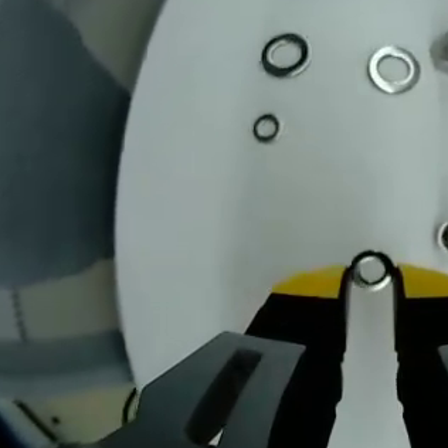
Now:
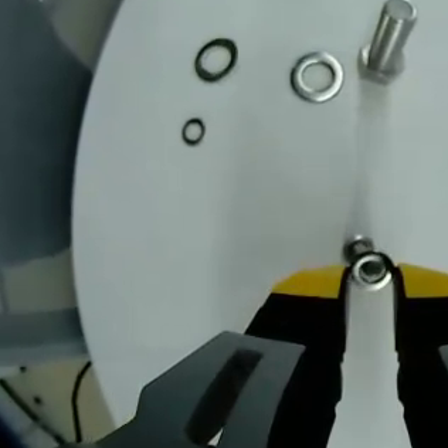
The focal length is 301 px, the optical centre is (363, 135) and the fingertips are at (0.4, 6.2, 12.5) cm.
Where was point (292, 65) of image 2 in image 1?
[366, 58]
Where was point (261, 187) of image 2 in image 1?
[346, 182]
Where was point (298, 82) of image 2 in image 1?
[373, 75]
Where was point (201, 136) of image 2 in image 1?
[275, 133]
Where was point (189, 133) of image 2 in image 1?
[261, 130]
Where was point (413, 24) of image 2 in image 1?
out of view
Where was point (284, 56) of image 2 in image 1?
[356, 49]
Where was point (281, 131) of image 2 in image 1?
[362, 123]
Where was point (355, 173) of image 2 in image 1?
[438, 162]
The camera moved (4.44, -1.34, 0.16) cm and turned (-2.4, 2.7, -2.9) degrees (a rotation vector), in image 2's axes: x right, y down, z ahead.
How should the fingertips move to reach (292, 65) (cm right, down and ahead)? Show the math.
In image 1: (366, 58)
Lens distortion: small
Without the rotation = (366, 58) rotated by (2.4, -2.7, 2.9) degrees = (356, 44)
Shift in x = 356 - 292 = 64 px
Pixels from centre = 356 - 363 = -7 px
Depth = (focal length * move right - pixels from centre * move ahead) / shift = (301 * 4.44 - (-7) * 0.16) / 64 = (1336.44 - (-1.12)) / 64 = 1337.56 / 64 = 20.9 cm
Right of the camera: about -5.1 cm
Down from the camera: about -5.0 cm
Offset = (right, down, depth) - fingertips = (-5.1, -5.0, 20.9) - (0.4, 6.2, 12.5) = (-5.5, -11.2, 8.4) cm
Would closing now pinch that exact spot? no
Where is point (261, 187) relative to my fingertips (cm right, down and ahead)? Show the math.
In image 1: (346, 182)
Lens distortion: too large to triangulate
Depth: about 17.8 cm
Right of the camera: about -6.4 cm
Down from the camera: about 3.3 cm
Offset = (right, down, depth) - fingertips = (-6.4, 3.3, 17.8) - (0.4, 6.2, 12.5) = (-6.8, -2.9, 5.3) cm
Would closing now pinch that exact spot? no
